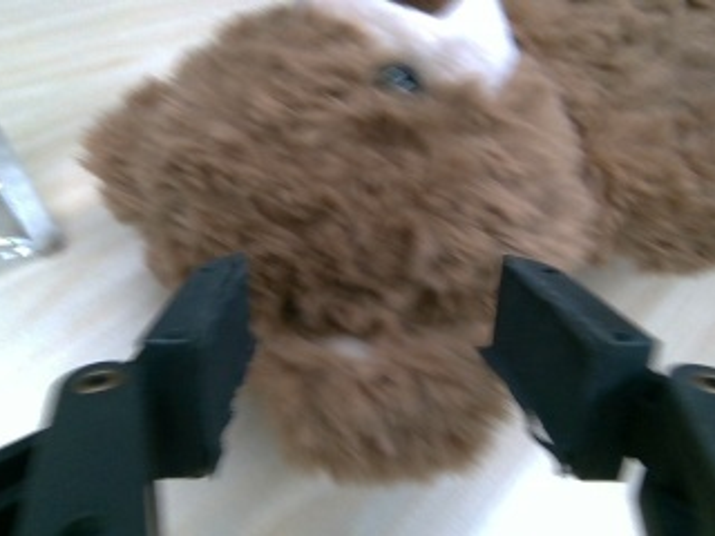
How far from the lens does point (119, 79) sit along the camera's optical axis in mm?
254

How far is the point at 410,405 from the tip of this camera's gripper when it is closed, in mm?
37

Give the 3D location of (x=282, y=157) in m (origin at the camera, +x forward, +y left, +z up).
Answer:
(0.125, 0.020, 0.029)

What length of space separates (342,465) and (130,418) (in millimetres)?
84

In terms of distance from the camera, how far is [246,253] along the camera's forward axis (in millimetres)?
129

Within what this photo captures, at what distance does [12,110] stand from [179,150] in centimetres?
16.5

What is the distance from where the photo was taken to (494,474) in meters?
0.18

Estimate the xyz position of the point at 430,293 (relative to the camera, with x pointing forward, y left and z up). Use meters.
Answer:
(0.131, -0.019, -0.007)

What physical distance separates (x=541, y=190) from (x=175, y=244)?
0.349ft

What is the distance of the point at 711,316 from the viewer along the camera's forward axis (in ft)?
0.78

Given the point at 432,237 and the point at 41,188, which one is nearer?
the point at 432,237

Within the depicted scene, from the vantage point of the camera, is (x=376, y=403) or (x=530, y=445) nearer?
(x=376, y=403)

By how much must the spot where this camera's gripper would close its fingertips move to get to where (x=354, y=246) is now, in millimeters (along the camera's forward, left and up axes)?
(14, 4, 13)

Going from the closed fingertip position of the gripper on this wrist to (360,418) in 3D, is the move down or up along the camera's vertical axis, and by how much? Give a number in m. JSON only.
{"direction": "down", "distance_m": 0.033}

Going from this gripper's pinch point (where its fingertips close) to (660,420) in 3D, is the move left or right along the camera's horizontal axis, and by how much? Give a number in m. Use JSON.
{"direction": "right", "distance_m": 0.038}

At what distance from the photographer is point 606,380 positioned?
7.2 centimetres

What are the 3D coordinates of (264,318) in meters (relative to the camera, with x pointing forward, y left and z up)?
(0.131, 0.025, -0.014)

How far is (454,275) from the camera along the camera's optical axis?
0.13 meters

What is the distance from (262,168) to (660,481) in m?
0.10

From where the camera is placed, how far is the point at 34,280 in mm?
183

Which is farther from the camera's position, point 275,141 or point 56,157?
point 56,157

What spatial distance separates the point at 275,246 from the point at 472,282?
0.173 feet

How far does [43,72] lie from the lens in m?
0.25

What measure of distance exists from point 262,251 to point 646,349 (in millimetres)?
89

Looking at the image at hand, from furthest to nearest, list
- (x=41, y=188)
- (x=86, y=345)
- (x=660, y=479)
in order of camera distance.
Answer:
(x=41, y=188), (x=86, y=345), (x=660, y=479)

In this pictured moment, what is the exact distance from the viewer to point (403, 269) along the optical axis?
0.426 ft

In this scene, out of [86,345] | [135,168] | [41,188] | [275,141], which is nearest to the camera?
[275,141]
